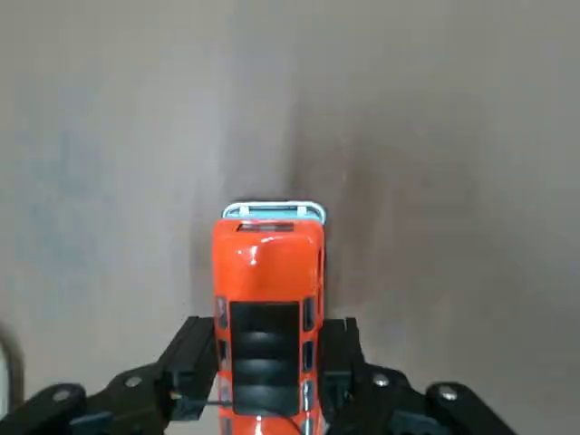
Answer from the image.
In this image, the depth of the spot at (478,199) is roughly 7 in.
Of the two, the orange-and-blue bus at (269,290) and the spot at (490,48), the farther is the spot at (490,48).
Comparing the spot at (565,262) with the spot at (305,334), the nearer to the camera is the spot at (305,334).
Relative to the camera, the spot at (566,244) sits at a depth of 7 in.
The distance between the lens and the spot at (34,17) is 7 in.
